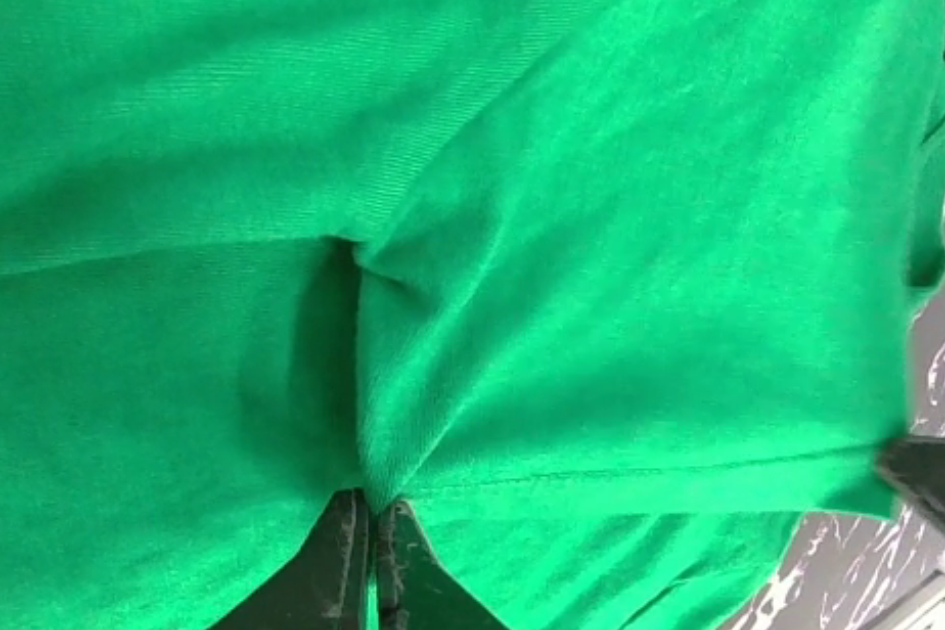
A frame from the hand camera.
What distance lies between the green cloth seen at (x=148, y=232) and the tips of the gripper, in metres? 0.066 meters.
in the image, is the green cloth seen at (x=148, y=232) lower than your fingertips No.
